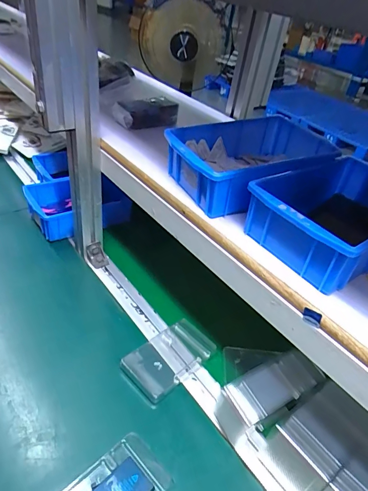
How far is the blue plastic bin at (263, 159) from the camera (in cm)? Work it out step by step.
Opposite edges: (168, 174), (340, 153)
True size ≈ 23.2 cm
Size in pixels = √((340 − 168)² + (174 − 153)²) = 173 px
Focal length ≈ 360 px
Depth = focal length × true size ÷ size in pixels = 360 × 23.2 ÷ 173 = 48.3 cm
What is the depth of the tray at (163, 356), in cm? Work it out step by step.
Opposite edges: (134, 385), (199, 329)
True size ≈ 12.6 cm
Size in pixels = √((199 − 134)² + (385 − 329)²) = 86 px
Depth = focal length × true size ÷ size in pixels = 360 × 12.6 ÷ 86 = 52.7 cm
